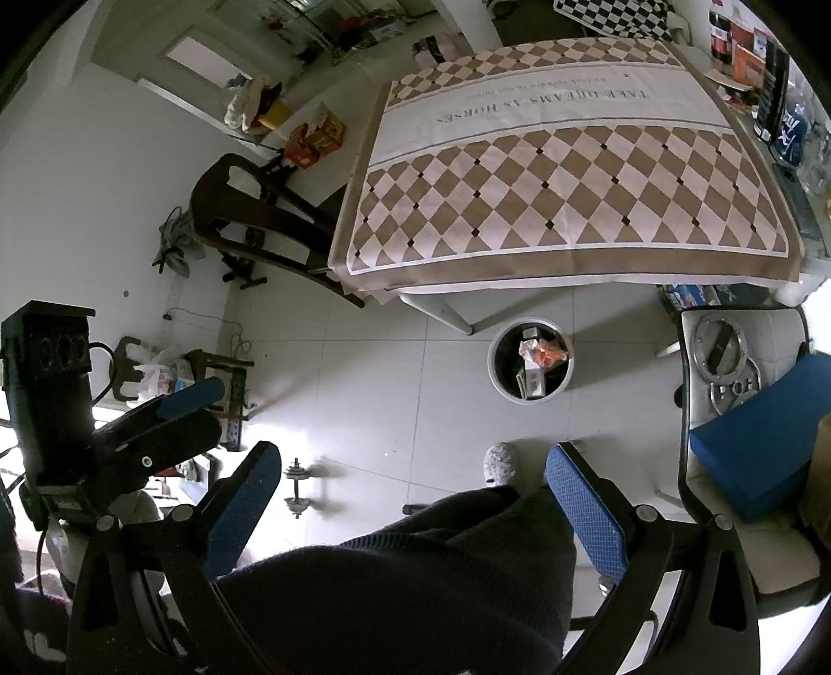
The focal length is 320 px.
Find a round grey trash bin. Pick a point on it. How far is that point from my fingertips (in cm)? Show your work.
Where the fingertips would meet: pixel (416, 441), depth ≈ 12.9 cm
Round grey trash bin: pixel (503, 357), depth ≈ 96.5 cm
Ahead = object depth - fingertip depth = 96.5 - 12.9 = 83.6 cm
Right of the fingertips ≈ 27.4 cm
Down from the fingertips ≈ -2.3 cm
Distance = √(ahead² + right² + down²) = √(83.6² + 27.4² + (-2.3)²) = 88.0 cm
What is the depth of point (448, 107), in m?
0.589
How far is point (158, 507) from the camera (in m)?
2.111
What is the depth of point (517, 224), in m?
0.454
